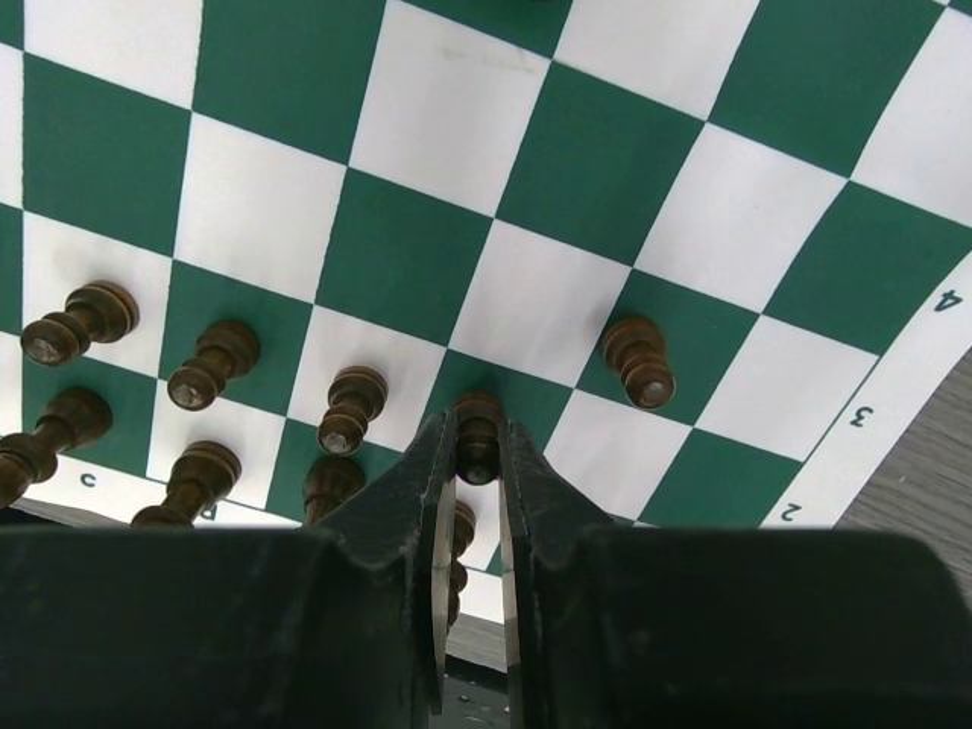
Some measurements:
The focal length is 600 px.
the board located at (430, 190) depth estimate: 141 mm
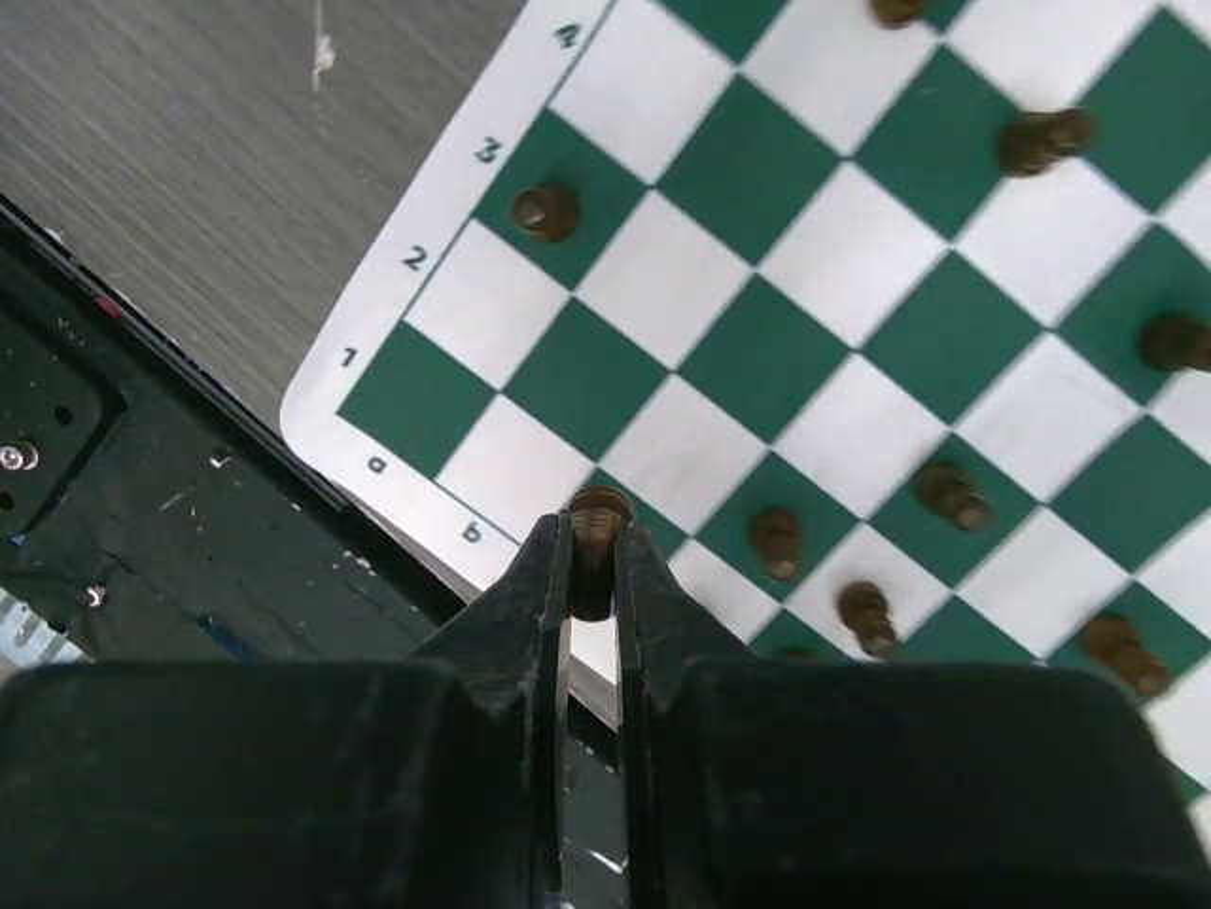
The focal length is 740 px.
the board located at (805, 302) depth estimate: 208 mm
